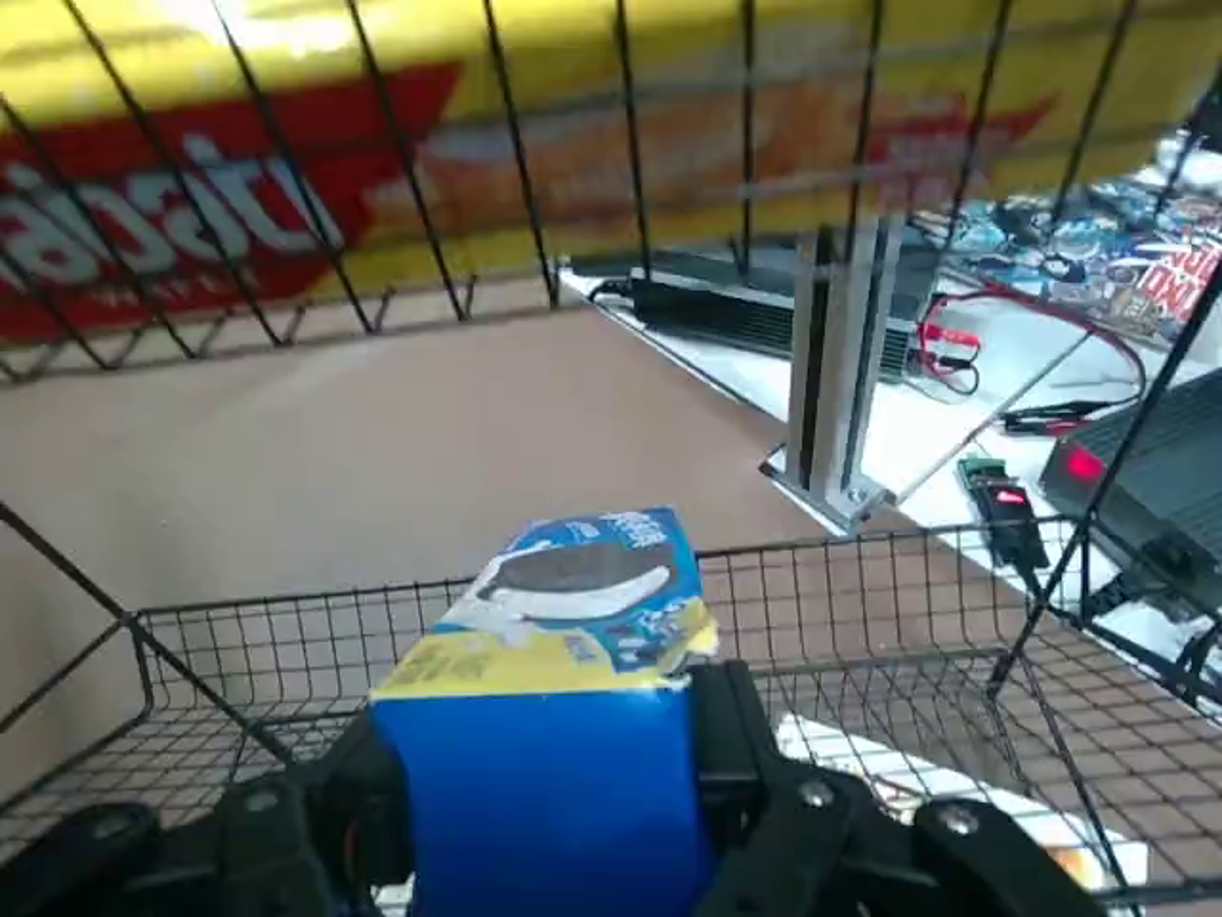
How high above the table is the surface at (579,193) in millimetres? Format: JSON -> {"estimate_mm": 369}
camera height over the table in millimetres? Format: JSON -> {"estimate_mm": 413}
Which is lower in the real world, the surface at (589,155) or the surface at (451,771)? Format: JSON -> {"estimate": "surface at (451,771)"}
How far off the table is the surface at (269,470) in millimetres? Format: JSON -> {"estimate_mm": 0}
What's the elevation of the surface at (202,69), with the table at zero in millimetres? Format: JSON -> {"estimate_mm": 390}
